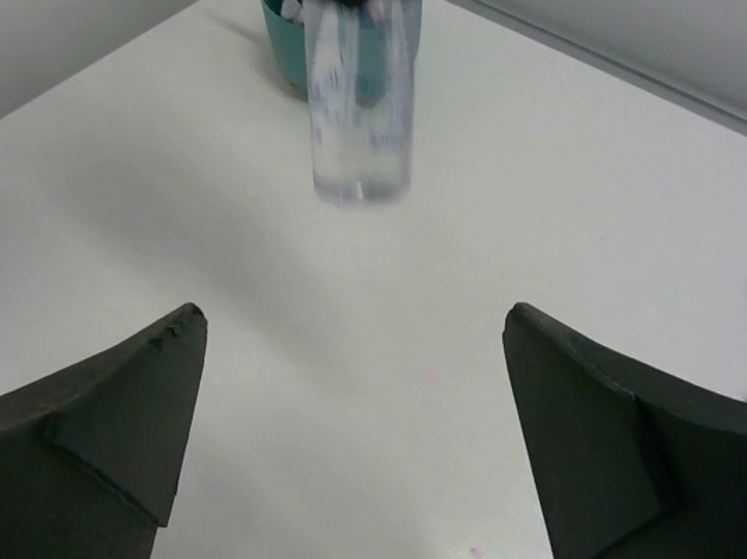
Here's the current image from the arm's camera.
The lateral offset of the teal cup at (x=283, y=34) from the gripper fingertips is 2.5 inches left.
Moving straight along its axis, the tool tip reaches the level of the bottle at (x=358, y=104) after 2.0 inches.
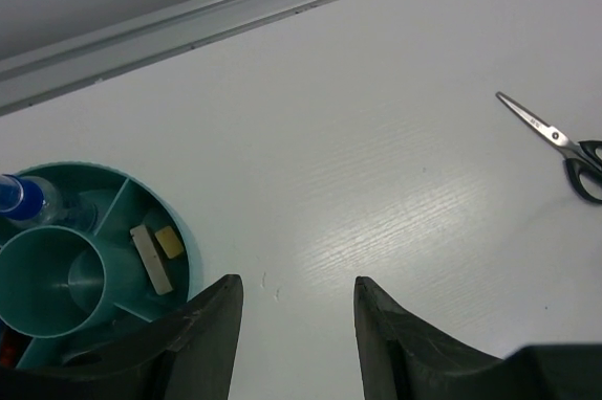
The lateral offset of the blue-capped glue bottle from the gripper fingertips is 5.7 inches left.
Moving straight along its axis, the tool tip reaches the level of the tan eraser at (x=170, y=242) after 3.9 inches.
